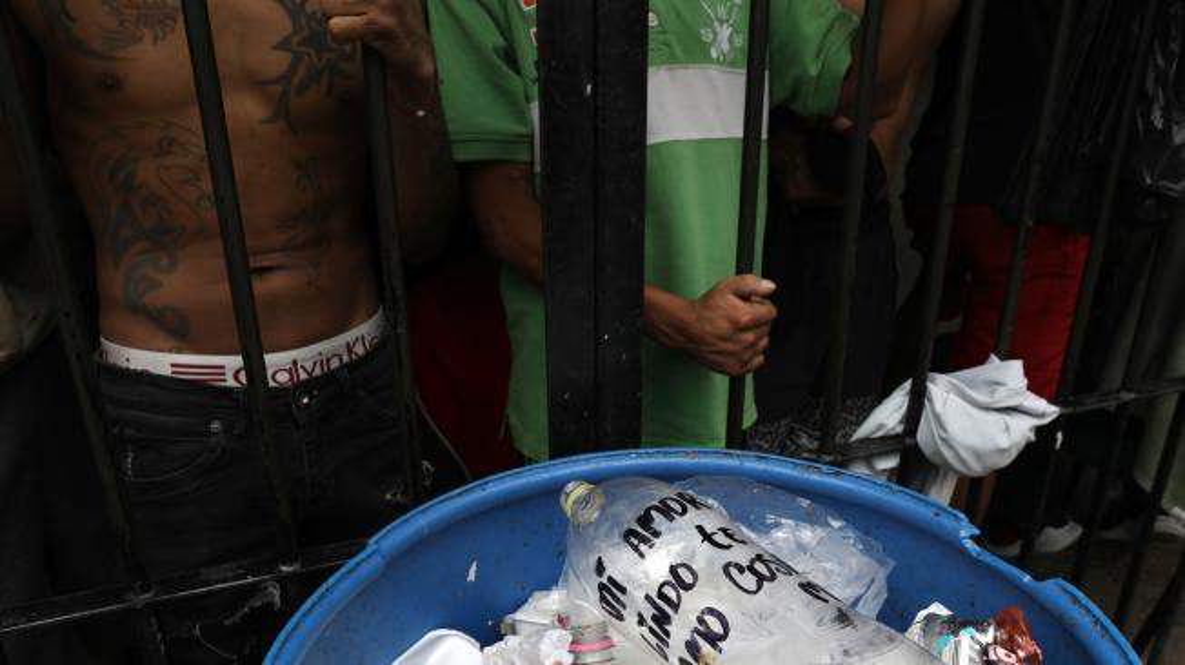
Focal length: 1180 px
How much farther point 433,315 is than point 658,258 from the camera: 0.47m.
The segment joining the white cloth at 964,422 and the white elastic waistband at 233,364 has a length of 0.77m.
The range from the camera to the white cloth at 964,422 is 1.21m.
The white elastic waistband at 233,364 is at a depth of 1.27m.
Point 271,175 appears at a camera distance of 1.30m.
The camera's distance to point 300,82 comes out to 1.29m.
The 3D distance between point 300,82 and point 433,315 comes to 0.50m.
